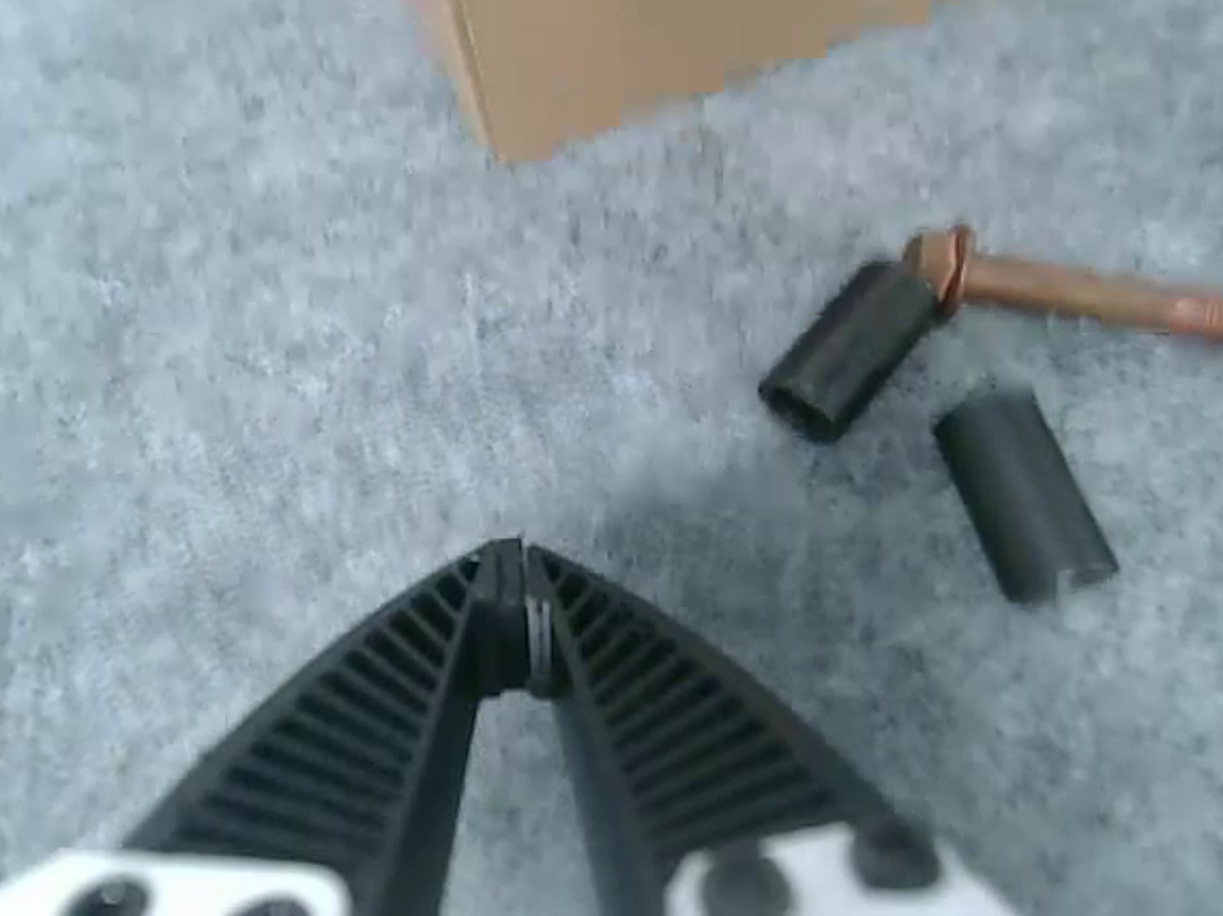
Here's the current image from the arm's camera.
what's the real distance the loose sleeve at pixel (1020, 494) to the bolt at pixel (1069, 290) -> approximately 46 mm
